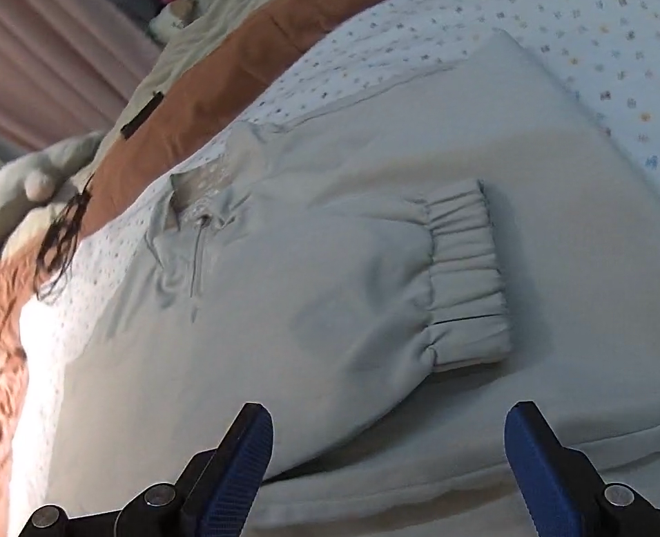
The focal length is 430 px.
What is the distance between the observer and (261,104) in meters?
0.531

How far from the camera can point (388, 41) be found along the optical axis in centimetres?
41.9

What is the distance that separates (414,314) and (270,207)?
22.3 cm

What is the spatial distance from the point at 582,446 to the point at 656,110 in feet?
0.611

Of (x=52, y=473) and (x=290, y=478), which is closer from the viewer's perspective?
(x=290, y=478)

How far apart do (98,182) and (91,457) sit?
559mm

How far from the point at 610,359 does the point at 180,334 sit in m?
0.327

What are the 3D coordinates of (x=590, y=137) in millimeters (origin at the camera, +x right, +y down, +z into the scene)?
(136, -74, 190)

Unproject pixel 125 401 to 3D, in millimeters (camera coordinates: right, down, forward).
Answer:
(-202, 123, 366)

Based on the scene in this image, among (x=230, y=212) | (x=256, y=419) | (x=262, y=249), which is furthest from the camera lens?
(x=230, y=212)

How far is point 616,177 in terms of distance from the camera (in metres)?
0.168

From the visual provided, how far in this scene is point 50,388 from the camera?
1.969 ft

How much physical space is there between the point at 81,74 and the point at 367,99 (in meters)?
1.406

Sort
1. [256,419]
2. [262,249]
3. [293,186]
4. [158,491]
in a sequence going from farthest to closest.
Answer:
[293,186] > [262,249] > [256,419] > [158,491]

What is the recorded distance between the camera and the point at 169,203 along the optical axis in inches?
19.37

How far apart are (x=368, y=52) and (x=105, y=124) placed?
137.5 centimetres

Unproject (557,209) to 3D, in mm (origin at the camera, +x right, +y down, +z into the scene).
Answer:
(108, -30, 183)

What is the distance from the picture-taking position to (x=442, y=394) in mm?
164

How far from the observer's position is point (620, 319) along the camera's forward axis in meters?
0.135

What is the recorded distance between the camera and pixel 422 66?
355 millimetres

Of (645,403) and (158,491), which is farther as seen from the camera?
(645,403)

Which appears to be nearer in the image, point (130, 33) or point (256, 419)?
point (256, 419)

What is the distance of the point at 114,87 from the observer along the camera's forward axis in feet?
4.320
